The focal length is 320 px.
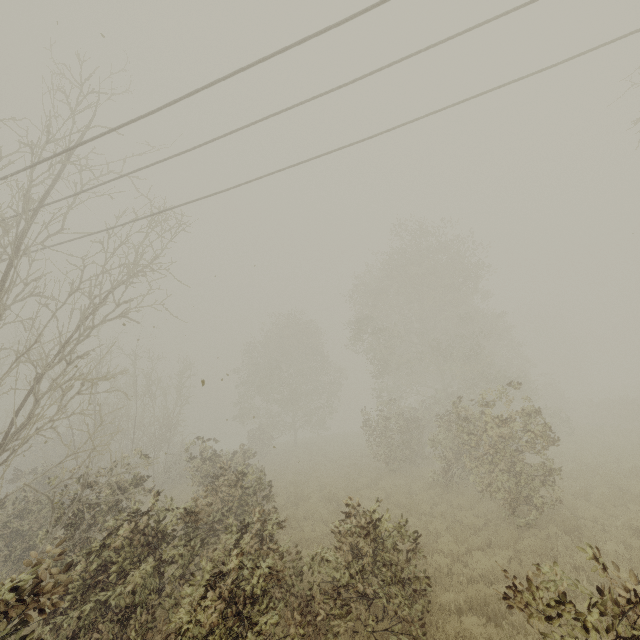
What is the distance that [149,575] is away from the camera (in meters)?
5.87

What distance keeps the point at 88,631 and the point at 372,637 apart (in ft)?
17.1

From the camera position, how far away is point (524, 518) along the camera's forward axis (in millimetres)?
9102

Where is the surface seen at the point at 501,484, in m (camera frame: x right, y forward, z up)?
(5.94, 10.48, -5.39)

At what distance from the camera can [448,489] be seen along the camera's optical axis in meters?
13.7

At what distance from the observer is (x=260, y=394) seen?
3500cm

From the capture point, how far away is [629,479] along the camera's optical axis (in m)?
11.7

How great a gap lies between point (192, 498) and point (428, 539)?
23.8 ft

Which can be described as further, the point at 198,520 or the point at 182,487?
the point at 182,487

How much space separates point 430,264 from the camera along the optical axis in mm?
23688

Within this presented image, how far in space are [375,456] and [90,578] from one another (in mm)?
15064

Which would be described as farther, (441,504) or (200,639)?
(441,504)

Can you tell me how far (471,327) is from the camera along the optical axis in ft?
96.4

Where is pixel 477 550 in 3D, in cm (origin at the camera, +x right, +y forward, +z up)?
(437, 888, -639)

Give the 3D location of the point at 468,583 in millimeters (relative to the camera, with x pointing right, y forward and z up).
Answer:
(3457, 7449, -6134)

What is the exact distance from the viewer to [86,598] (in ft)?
19.0

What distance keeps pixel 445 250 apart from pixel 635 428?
17.8 m

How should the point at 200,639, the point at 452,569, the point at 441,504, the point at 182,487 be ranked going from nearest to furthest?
the point at 200,639 < the point at 452,569 < the point at 441,504 < the point at 182,487

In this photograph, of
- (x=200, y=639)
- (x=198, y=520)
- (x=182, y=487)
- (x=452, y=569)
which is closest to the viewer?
(x=200, y=639)

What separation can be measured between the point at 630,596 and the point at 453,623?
12.6 ft

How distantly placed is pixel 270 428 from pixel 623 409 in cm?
3024

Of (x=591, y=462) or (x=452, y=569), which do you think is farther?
(x=591, y=462)
